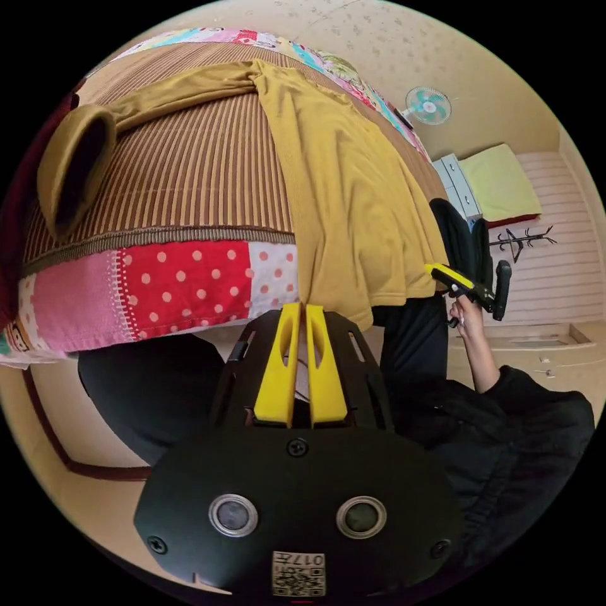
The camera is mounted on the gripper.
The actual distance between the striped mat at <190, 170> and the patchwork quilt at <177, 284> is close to 5.2 in.
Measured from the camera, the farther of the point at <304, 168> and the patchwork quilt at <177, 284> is the point at <304, 168>.
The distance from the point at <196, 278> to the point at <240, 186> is 4.5 in.
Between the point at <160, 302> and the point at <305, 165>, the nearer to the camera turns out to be the point at <160, 302>.
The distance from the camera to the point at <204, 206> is 5.7 in.
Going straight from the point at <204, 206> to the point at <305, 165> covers 5.6 in.
